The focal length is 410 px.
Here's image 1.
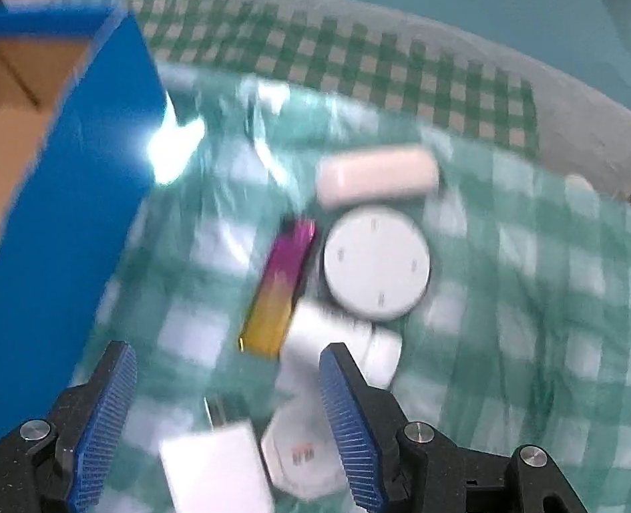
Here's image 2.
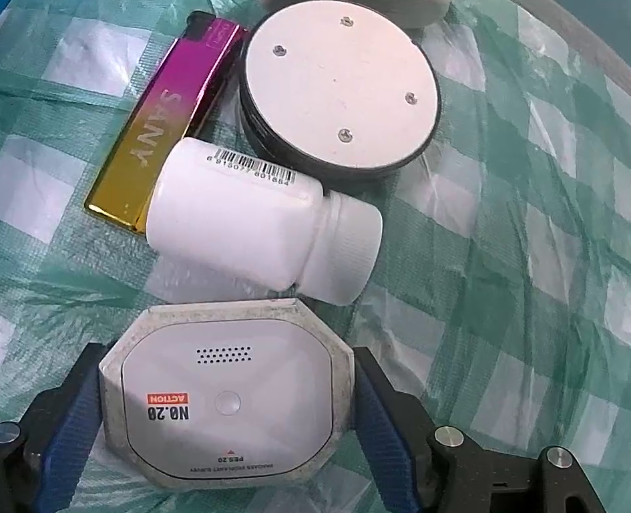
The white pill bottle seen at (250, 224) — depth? 9.7 centimeters
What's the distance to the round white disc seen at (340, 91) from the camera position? 10.7 centimeters
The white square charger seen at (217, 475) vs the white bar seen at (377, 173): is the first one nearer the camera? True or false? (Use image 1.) true
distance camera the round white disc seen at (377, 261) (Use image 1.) 21.2 centimeters
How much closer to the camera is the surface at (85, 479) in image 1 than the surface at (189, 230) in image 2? 3.2 centimeters
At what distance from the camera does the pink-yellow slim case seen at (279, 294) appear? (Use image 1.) 22.0 centimeters
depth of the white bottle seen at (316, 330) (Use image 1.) 19.7 centimeters
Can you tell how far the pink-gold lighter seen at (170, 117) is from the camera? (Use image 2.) 11.3 centimeters
